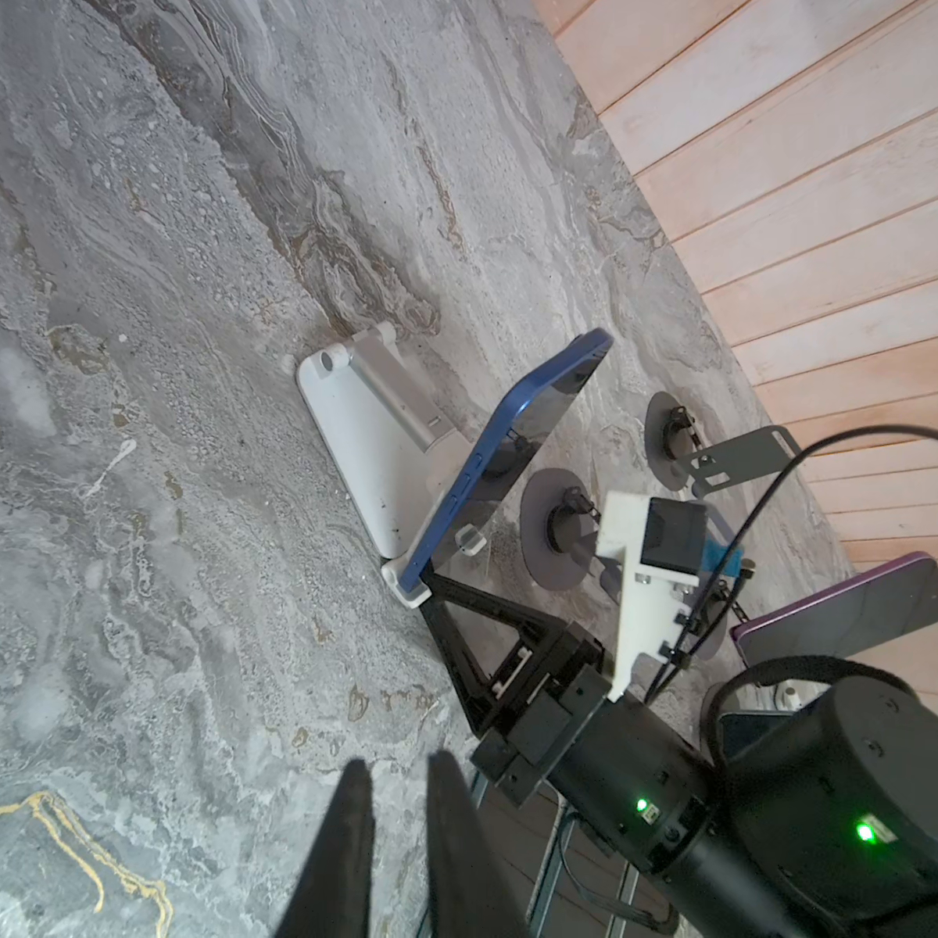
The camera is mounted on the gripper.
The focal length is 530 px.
* **sideways alignment to the blue phone at <536, 402>:** right by 50mm
* **the light white stand at <395, 460> ahead of fingertips along the approach axis:** 214mm
* **the blue phone at <536, 402> vertical offset from gripper line, end-effector frame:** up by 29mm
